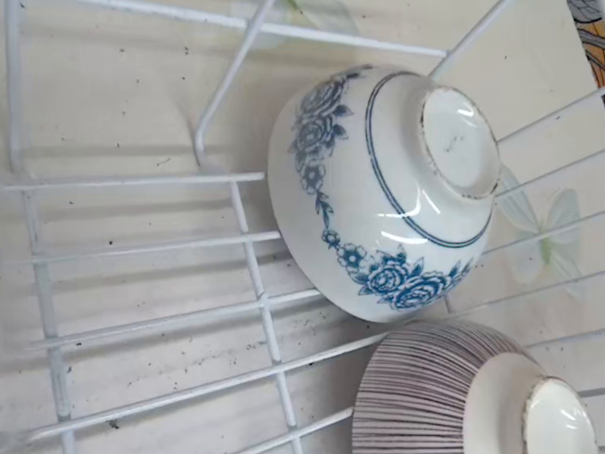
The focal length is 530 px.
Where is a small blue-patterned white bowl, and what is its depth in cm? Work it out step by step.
Location: (383, 172)
Endpoints: (333, 76), (443, 296)
Size in pixels = sqrt((443 - 333)^2 + (296 - 76)^2) = 246 px
Physical size ≈ 9.7 cm
Depth = focal length * physical size / size in pixels = 530 * 9.7 / 246 = 20.9 cm
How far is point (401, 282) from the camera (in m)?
0.214
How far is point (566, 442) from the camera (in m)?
0.202
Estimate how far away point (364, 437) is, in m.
0.211
